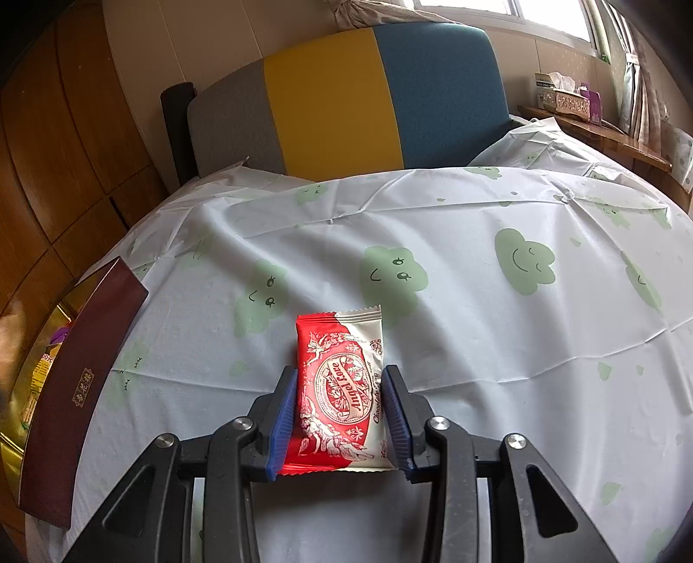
* **farther from camera (pixel column 200, row 131 vs pixel column 199, row 372):** pixel column 200, row 131
* **depth of pixel column 253, row 474:** 6.1 cm
* **measured depth of pixel column 409, row 150:** 68.3 cm
* **lens-to-pixel column 258, row 484 distance:** 9.4 cm
* **depth of pixel column 223, row 106:** 68.4 cm
* **pixel column 325, row 162 range from camera:** 75.5 cm
